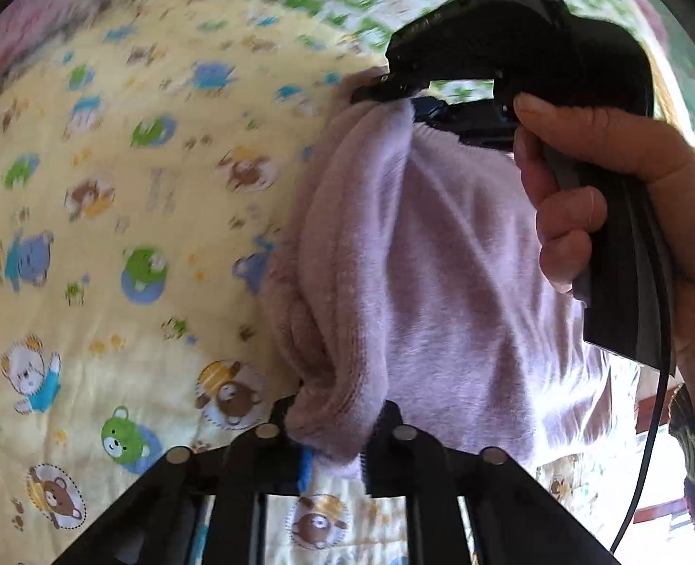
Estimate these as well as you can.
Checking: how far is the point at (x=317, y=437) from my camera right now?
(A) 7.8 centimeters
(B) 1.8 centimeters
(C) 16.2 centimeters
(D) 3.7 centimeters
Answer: A
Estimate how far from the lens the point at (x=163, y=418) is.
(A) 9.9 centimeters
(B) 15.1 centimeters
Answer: A
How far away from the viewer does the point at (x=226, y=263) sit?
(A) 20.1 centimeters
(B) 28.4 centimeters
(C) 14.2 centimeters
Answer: C
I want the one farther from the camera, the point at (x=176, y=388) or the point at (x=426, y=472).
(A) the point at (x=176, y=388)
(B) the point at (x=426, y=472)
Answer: A
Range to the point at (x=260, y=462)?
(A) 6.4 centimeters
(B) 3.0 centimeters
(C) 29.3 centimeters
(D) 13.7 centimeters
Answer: A
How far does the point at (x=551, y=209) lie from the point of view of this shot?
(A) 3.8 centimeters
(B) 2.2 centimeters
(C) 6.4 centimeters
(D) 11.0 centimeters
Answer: D
